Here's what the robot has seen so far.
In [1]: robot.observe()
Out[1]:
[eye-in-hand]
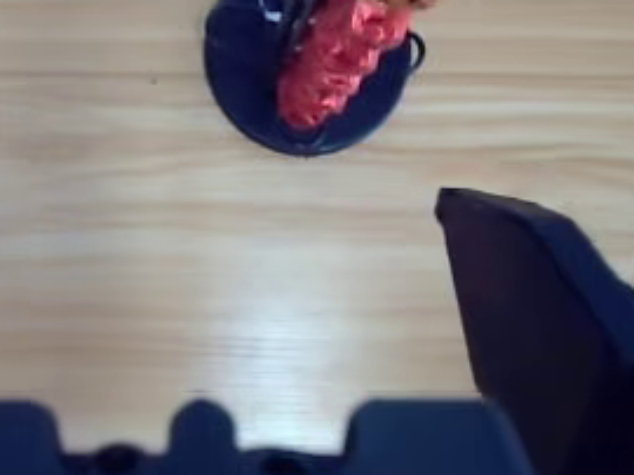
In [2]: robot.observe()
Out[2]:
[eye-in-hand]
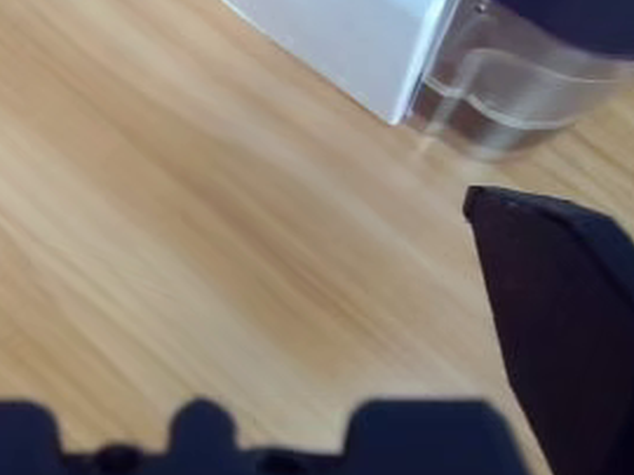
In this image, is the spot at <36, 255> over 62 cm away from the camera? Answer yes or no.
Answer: no
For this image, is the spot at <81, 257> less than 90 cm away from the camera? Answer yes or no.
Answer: yes
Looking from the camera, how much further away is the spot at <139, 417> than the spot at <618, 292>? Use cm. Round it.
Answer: 28 cm
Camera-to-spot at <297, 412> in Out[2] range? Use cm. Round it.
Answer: 37 cm
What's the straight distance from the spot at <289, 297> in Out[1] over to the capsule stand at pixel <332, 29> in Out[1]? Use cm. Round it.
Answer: 17 cm
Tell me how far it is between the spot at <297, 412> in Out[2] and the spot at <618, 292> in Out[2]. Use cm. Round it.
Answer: 30 cm
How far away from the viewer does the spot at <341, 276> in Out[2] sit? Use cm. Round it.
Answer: 38 cm
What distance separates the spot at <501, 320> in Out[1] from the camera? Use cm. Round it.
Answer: 11 cm
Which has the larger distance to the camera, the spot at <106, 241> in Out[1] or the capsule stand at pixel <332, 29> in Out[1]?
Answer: the spot at <106, 241> in Out[1]
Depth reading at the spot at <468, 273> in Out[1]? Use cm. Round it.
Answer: 12 cm
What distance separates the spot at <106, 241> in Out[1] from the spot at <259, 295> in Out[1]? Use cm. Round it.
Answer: 9 cm
